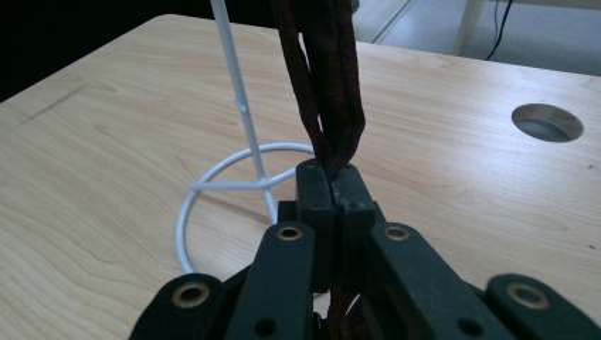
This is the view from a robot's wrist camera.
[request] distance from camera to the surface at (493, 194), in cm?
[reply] approx. 21.1 centimeters
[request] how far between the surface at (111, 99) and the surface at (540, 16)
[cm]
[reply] approx. 213.0 centimeters
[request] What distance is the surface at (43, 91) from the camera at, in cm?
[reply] approx. 37.9 centimeters
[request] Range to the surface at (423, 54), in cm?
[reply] approx. 34.1 centimeters
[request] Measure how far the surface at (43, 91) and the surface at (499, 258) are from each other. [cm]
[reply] approx. 50.2 centimeters
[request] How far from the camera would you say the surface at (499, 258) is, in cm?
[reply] approx. 18.1 centimeters
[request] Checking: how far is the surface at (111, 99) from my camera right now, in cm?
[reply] approx. 34.8 centimeters
